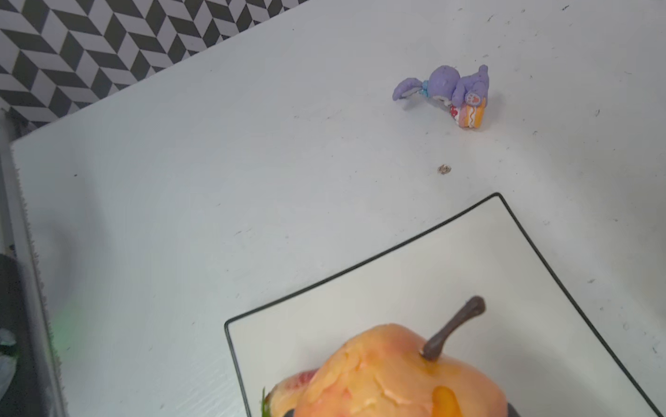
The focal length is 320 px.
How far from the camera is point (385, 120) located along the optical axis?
318mm

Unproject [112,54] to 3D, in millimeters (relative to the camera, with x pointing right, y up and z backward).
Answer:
(-253, 165, -424)

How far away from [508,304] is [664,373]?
9.7 cm

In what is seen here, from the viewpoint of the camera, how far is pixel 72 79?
41.9 centimetres

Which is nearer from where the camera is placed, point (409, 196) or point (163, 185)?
point (409, 196)

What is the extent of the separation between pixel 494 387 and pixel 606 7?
490mm

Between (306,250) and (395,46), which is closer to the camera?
(306,250)

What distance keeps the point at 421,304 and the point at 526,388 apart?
79 millimetres

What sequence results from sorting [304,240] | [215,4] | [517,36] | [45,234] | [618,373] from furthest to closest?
[215,4] → [517,36] → [45,234] → [304,240] → [618,373]

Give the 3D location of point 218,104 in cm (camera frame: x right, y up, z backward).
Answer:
(-11.9, 10.2, -37.0)

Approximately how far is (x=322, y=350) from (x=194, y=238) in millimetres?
143

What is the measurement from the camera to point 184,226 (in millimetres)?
289

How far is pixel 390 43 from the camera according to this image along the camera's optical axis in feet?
1.262

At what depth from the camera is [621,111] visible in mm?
273

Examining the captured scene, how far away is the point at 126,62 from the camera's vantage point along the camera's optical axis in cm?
43.5

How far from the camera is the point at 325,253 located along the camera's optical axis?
249 millimetres

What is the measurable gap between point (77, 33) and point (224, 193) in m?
0.261

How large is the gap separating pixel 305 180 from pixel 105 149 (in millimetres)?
213

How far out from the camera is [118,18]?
411 millimetres

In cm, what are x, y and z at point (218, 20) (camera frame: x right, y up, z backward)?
(-14.3, 22.6, -45.7)

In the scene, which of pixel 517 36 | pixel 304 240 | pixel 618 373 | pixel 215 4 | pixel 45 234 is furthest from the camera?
pixel 215 4

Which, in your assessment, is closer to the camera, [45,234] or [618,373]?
[618,373]

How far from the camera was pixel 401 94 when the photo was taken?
12.25 inches
